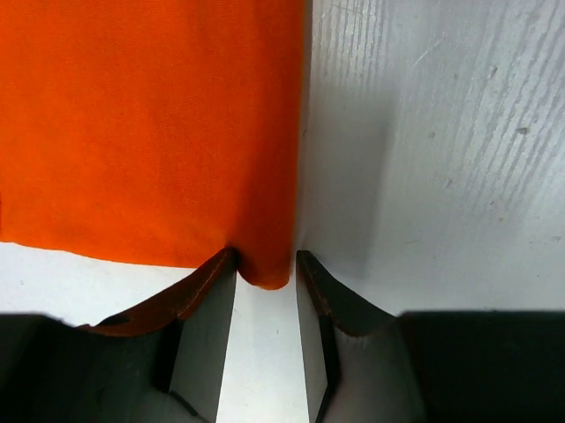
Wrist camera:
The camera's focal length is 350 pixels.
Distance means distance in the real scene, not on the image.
**How far is the point at column 252, row 316 to the point at column 493, row 206? No need to be exact. Don't use digits.**
twelve centimetres

**Is the point at column 493, row 206 or the point at column 252, row 316 the nearer one?**
the point at column 493, row 206

**Is the point at column 297, row 332 set back farther from the camera than the point at column 497, row 175? Write 1 for yes and 0 for no.**
1

**Tell me the distance from the camera to the point at column 58, row 257. No need to be exact. Don't use digits.**
twenty-one centimetres

**Is the point at column 440, row 248 less than 8 centimetres out from the lens? Write 1 for yes and 0 for no.**
0

**Between the point at column 58, row 257 and the point at column 297, row 332, how far is it? No need to be exact. Don't use digits.**
sixteen centimetres

**Estimate how far from the lens the point at column 171, row 262 is. No need to be exact. Don't use digits.**
seventeen centimetres

